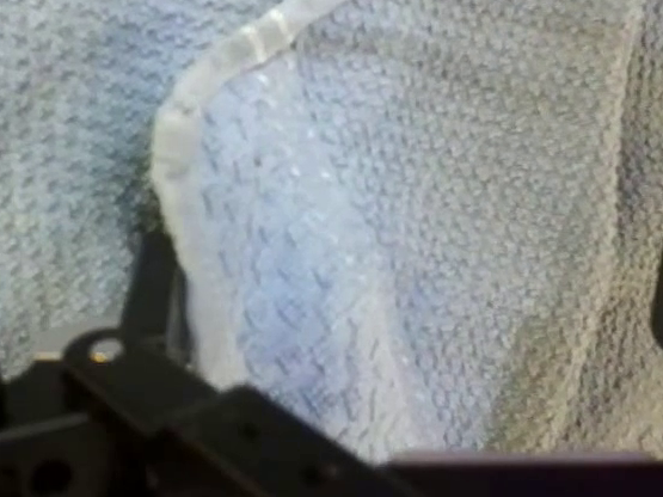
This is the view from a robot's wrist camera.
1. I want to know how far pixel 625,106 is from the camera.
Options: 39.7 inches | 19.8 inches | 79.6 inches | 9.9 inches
9.9 inches
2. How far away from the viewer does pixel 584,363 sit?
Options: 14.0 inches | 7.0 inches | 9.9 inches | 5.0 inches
9.9 inches
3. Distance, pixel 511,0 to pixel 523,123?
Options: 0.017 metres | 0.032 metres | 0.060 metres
0.032 metres
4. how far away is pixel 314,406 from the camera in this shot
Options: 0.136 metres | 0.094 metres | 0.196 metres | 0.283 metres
0.196 metres
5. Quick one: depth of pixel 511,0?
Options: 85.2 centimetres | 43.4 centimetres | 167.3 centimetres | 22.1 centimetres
22.1 centimetres
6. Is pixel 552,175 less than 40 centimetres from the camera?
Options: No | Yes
Yes
